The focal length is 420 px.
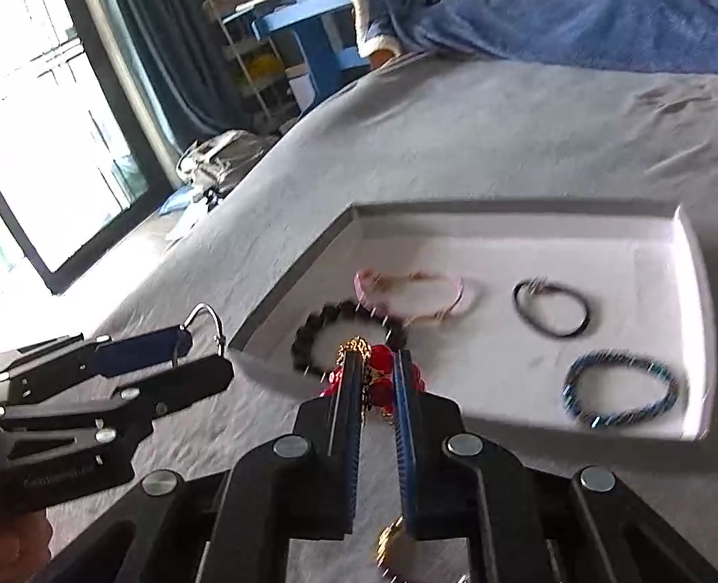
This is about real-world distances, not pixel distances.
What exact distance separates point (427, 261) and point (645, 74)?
26.79 inches

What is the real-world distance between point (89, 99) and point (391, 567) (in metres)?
2.187

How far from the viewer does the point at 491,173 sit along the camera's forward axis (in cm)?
43.1

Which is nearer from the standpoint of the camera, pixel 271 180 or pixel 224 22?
pixel 271 180

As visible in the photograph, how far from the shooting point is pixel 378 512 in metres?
0.198

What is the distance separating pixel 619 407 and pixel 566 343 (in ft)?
0.184

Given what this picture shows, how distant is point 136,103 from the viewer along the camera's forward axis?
1.713 m

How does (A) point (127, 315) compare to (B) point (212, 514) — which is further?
(A) point (127, 315)

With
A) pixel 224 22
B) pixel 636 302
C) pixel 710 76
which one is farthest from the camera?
pixel 224 22

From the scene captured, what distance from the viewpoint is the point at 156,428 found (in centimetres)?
29.2

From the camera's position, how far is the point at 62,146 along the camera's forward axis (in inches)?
60.81

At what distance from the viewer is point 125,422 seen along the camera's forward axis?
0.427 feet

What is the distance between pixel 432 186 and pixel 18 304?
2.169 meters

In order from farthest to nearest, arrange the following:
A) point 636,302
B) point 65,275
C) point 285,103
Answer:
point 285,103
point 65,275
point 636,302

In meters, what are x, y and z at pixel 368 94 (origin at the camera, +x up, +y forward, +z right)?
(0.375, 0.744, 0.017)

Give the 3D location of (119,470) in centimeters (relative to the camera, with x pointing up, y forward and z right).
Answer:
(-6.0, 11.4, -7.9)

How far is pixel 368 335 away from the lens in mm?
300

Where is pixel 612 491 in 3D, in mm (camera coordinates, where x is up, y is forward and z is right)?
(-35, 57, 43)

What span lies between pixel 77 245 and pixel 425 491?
7.147 feet

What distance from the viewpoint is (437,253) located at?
34.7 centimetres

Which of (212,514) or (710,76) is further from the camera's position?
(710,76)

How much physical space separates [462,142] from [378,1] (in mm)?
637

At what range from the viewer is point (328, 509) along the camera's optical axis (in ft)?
0.213
